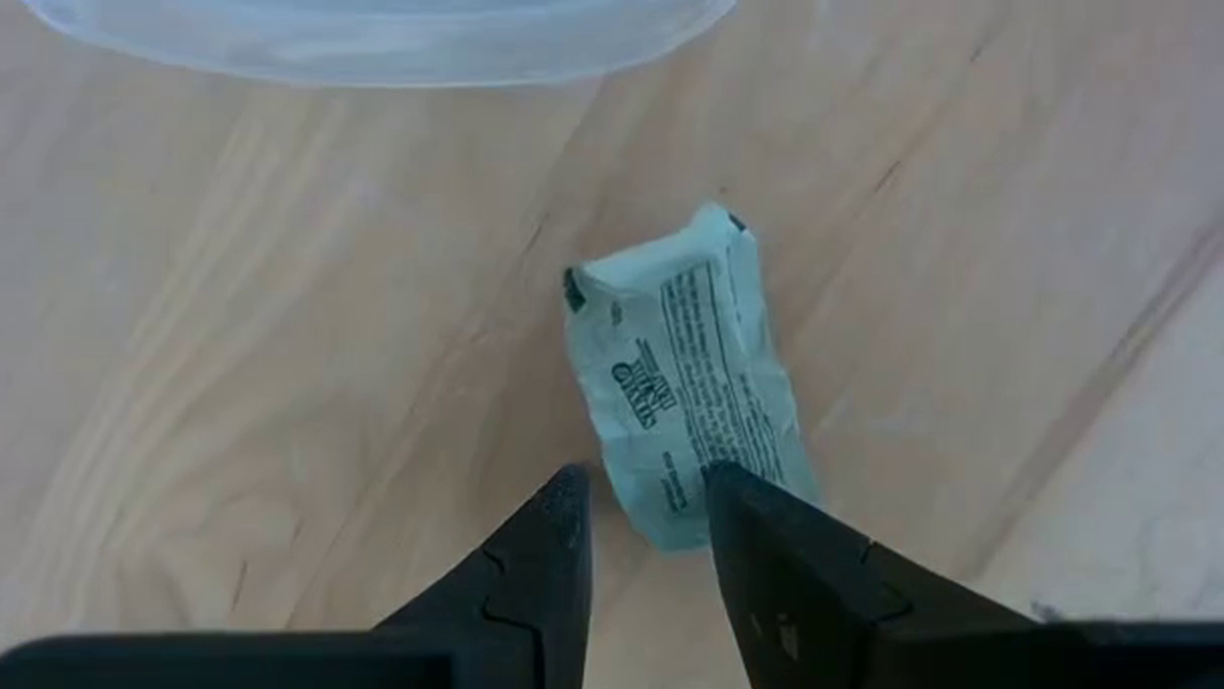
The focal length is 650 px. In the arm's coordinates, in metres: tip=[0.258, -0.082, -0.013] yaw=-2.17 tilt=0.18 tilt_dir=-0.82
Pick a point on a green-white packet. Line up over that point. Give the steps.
Green-white packet: pixel (681, 373)
Going straight down, the gripper lands at: (645, 482)
Offset right in the picture ≈ 0.003 m
Offset up in the picture ≈ 0.020 m
Picture right, in the arm's axes = (cos(yaw), sin(yaw)) = (cos(-2.17), sin(-2.17)) = (-0.564, -0.826)
Picture up, in the arm's axes = (-sin(yaw), cos(yaw)) = (0.826, -0.564)
Move = offset right · picture right + offset up · picture up = 0.003 · (-0.564, -0.826) + 0.020 · (0.826, -0.564) = (0.015, -0.014) m
New position = tip + move = (0.258, -0.082) + (0.015, -0.014) = (0.273, -0.096) m
Distance to move = √(0.015² + (-0.014)²) = 0.021 m
Lined up to begin with (within 0.02 m)? 0.021 ≥ 0.02, so no
